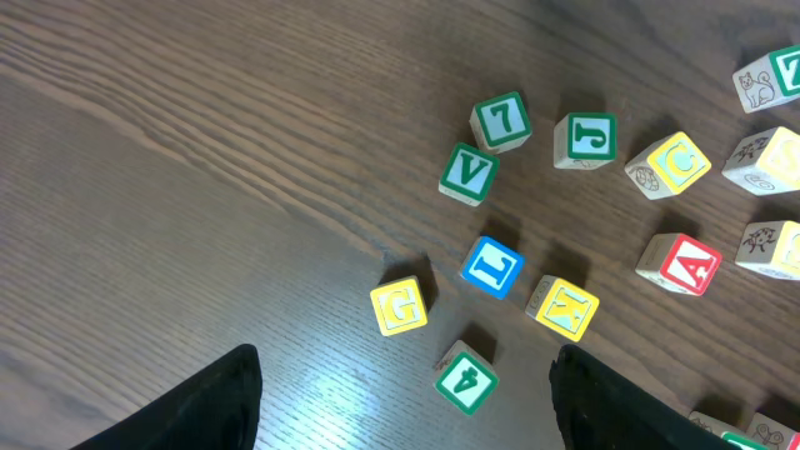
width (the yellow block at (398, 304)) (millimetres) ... 31
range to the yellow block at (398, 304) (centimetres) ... 25.5
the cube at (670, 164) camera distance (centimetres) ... 25.0
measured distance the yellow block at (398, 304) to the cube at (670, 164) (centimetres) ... 19.0
